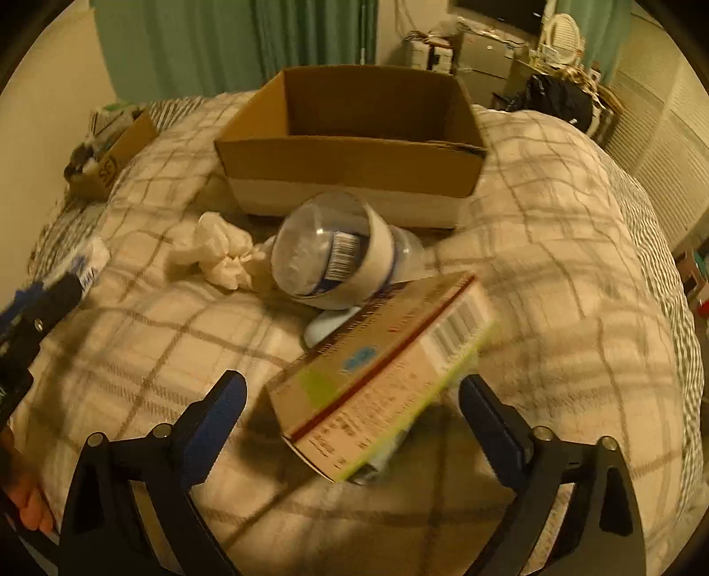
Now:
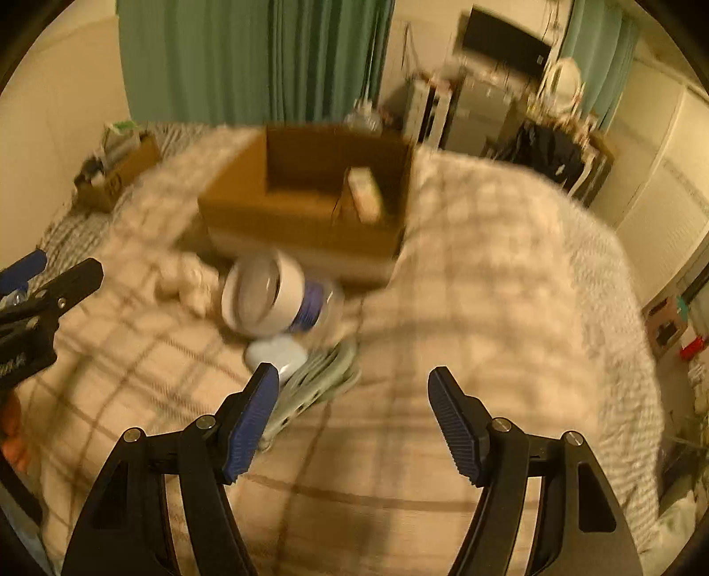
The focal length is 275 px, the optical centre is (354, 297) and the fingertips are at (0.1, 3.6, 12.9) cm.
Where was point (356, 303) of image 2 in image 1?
[432, 254]
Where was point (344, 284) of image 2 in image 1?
[414, 232]
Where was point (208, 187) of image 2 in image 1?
[225, 129]
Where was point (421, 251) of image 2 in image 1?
[482, 194]
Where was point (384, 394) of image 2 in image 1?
[516, 362]
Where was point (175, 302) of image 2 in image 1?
[195, 277]
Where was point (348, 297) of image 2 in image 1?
[425, 246]
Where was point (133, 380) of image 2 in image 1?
[149, 398]
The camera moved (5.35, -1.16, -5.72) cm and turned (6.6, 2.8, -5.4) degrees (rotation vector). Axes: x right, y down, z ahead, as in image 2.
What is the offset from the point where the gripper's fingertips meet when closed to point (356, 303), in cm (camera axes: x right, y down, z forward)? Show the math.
Match in image 1: (432, 254)
Lens distortion: small
Without the rotation = (432, 254) rotated by (-6.6, -2.8, 5.4) degrees = (419, 293)
Parallax in x = 419 - 356 = 63 px
Pixels from centre = 419 - 354 = 65 px
Depth = (focal length × move right - pixels from centre × move ahead) / parallax = (275 × 5.35 - 65 × (-5.72)) / 63 = (1471.25 - (-371.8)) / 63 = 1843.05 / 63 = 29.3 cm
Right of the camera = (x - centre x) × depth / focal length = (356 - 354) × 29.3 / 275 = 0.2 cm
Down from the camera = (y - centre y) × depth / focal length = (303 - 297) × 29.3 / 275 = 0.6 cm
From the fingertips = (right, down, depth) - fingertips = (0.2, 0.6, 29.3) - (0.1, 3.6, 12.9) = (0.1, -3.0, 16.4) cm
Between the fingers? no
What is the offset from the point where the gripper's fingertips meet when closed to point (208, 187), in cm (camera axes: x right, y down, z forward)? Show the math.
Match in image 1: (225, 129)
Lens distortion: too large to triangulate
Estimated depth ≈ 25.0 cm
Right of the camera ≈ -15.8 cm
Down from the camera ≈ -11.9 cm
From the fingertips = (right, down, depth) - fingertips = (-15.8, -11.9, 25.0) - (0.1, 3.6, 12.9) = (-15.9, -15.5, 12.1) cm
Between the fingers? no
